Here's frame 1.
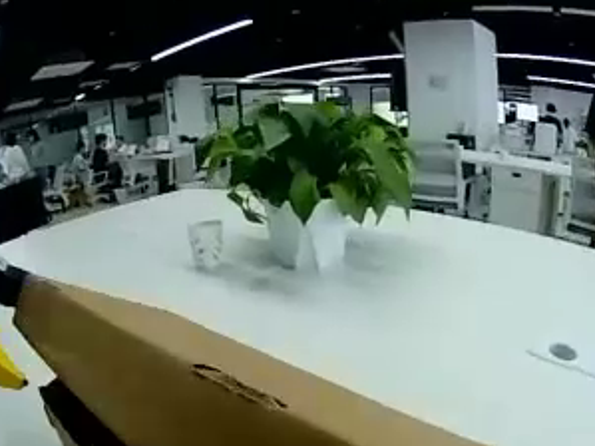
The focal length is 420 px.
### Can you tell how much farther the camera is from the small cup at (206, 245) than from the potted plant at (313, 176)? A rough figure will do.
I'd say 11 centimetres.

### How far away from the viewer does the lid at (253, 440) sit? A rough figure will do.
It's roughly 10 centimetres from the lens.

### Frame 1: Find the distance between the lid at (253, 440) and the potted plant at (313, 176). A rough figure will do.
About 58 centimetres apart.

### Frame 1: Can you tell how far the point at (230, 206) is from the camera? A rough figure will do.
Close to 140 centimetres.

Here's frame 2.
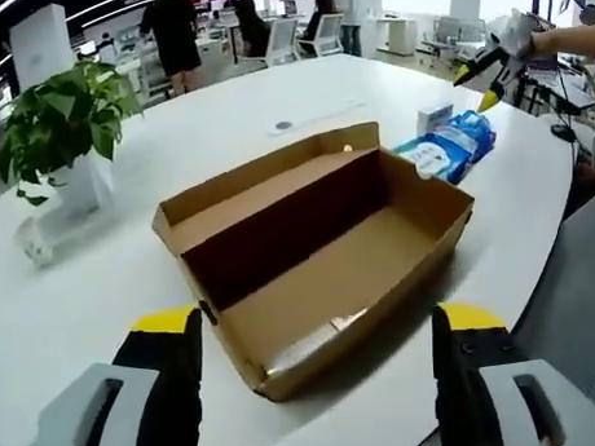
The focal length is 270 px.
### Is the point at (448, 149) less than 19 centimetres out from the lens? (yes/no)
no

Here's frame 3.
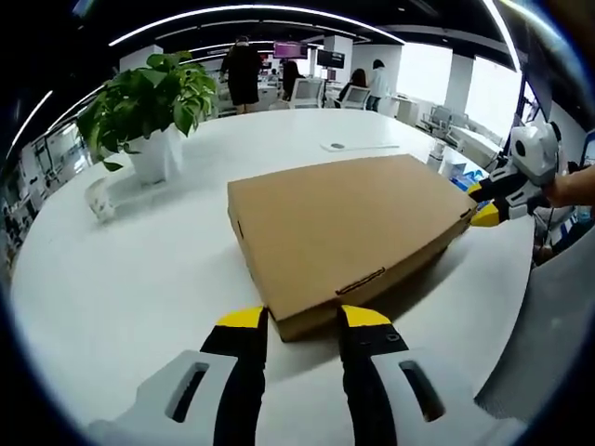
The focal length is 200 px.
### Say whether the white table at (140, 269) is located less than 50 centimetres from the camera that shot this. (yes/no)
yes

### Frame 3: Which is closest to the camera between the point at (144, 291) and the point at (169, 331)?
The point at (169, 331) is in front.

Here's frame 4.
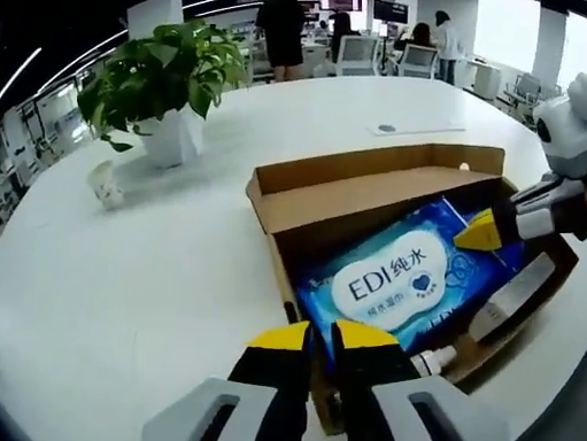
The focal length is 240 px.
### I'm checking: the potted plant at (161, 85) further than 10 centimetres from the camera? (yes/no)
yes

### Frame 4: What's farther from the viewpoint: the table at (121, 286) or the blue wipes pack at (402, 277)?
My answer is the table.

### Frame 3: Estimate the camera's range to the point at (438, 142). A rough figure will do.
32 centimetres or so.

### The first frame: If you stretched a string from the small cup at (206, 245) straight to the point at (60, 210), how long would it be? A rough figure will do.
About 490 centimetres, straight-line.

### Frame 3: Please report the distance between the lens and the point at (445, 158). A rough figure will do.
59 centimetres from the camera.

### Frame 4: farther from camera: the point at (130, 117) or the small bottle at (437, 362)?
The point at (130, 117) is the more distant one.

